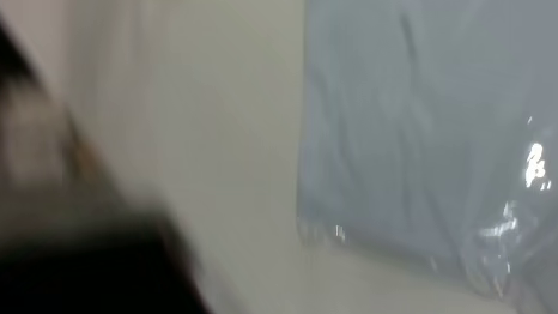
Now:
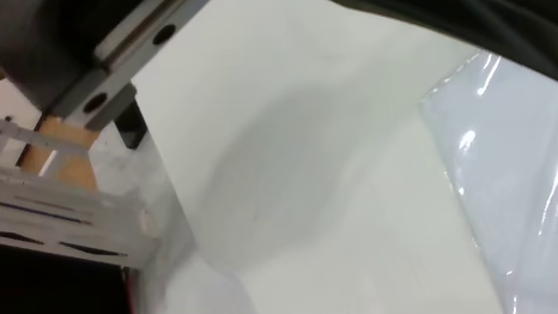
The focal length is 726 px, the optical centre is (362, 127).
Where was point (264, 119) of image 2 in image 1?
[117, 2]
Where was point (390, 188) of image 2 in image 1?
[244, 15]
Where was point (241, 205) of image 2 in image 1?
[129, 110]
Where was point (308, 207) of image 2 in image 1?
[182, 81]
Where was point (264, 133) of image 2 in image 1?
[122, 19]
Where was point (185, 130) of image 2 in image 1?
[64, 54]
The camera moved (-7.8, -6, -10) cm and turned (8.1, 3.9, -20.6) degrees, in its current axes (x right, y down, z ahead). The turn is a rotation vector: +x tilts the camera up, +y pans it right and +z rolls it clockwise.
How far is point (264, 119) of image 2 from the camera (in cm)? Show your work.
Same point in image 1: (117, 2)
Lens distortion: small
Without the rotation = (117, 2) rotated by (-8.1, -3.9, 20.6) degrees = (110, 15)
Shift in x = 110 - 264 = -154 px
Pixels from centre = 110 - 362 = -252 px
Depth = (focal length * move right - pixels from centre * move ahead) / shift = (726 * (-7.8) - (-252) * (-10)) / (-154) = (-5662.8 - 2520) / (-154) = -8182.8 / (-154) = 53.1 cm
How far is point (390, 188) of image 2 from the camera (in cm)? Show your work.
Same point in image 1: (244, 15)
Lens distortion: small
Without the rotation = (244, 15) rotated by (-8.1, -3.9, 20.6) degrees = (225, 73)
Shift in x = 225 - 390 = -165 px
Pixels from centre = 225 - 362 = -137 px
Depth = (focal length * move right - pixels from centre * move ahead) / shift = (726 * (-7.8) - (-137) * (-10)) / (-165) = (-5662.8 - 1370) / (-165) = -7032.8 / (-165) = 42.6 cm
